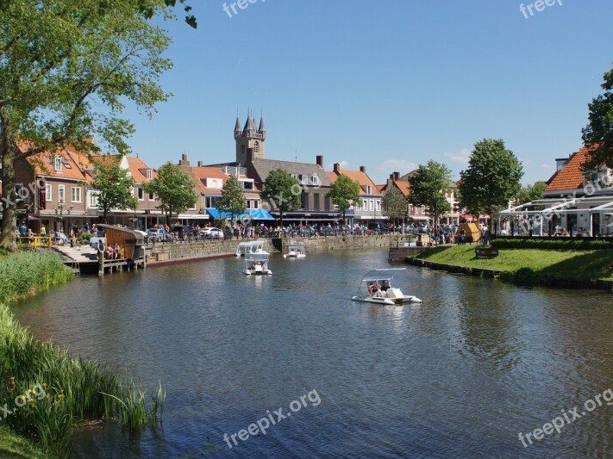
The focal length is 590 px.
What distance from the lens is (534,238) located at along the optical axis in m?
46.8

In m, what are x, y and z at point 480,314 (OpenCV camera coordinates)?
(8.28, 4.06, 28.40)

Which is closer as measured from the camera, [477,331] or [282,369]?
[282,369]

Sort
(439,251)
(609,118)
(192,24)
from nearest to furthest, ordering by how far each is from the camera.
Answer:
(192,24)
(609,118)
(439,251)

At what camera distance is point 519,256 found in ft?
147

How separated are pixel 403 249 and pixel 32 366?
173ft

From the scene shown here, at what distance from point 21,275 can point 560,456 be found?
2917 cm

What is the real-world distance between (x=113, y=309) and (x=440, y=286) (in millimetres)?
21157

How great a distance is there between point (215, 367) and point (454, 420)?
7.85 m

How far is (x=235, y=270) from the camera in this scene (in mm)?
52106

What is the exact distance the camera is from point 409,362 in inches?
770

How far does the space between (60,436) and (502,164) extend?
49551 millimetres

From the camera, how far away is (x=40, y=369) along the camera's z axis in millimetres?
13926

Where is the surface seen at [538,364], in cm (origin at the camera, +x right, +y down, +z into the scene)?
(747, 436, 1928)

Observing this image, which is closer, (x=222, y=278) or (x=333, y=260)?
(x=222, y=278)

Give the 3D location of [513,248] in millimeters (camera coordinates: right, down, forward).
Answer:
(16527, 1516, 47741)

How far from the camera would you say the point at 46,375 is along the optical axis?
44.3 ft

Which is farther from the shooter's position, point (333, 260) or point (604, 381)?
point (333, 260)

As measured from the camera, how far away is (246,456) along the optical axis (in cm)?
1243

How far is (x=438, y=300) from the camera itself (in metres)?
33.2

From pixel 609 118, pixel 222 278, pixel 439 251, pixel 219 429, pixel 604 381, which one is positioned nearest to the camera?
pixel 219 429

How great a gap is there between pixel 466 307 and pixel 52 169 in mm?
49808

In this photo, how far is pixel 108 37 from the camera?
35304 millimetres
